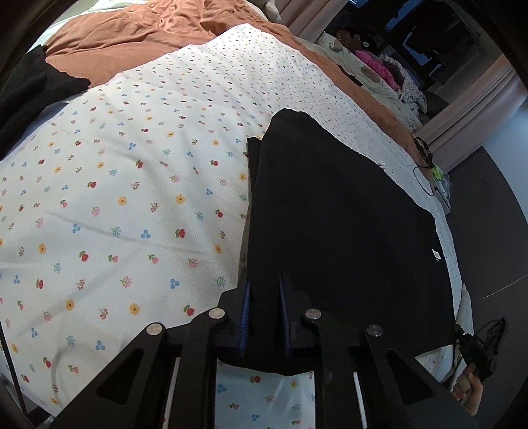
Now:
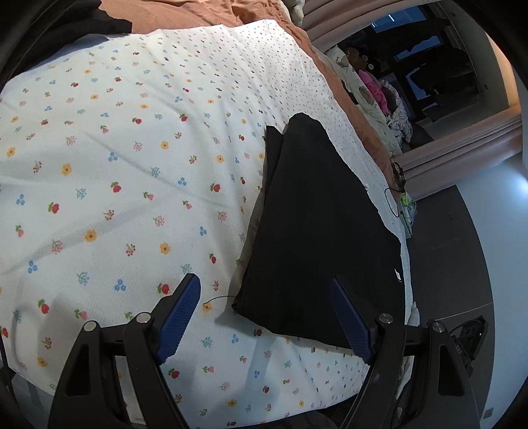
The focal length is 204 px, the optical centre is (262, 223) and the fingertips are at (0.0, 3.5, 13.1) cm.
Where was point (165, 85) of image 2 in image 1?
[119, 135]
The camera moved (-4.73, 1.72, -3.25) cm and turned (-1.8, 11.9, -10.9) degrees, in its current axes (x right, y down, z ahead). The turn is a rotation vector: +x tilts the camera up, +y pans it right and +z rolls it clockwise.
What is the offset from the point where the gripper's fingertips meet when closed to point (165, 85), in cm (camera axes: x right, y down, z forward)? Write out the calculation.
In image 1: (119, 135)
Lens distortion: too large to triangulate
Estimated depth ≈ 14.7 cm
Right of the camera ≈ -9.3 cm
Down from the camera ≈ -13.2 cm
From the fingertips = (right, down, depth) − fingertips = (-9.3, -13.2, 14.7) − (0.0, 3.5, 13.1) = (-9.3, -16.7, 1.6) cm
If I closed now, would that point be between the fingertips? no
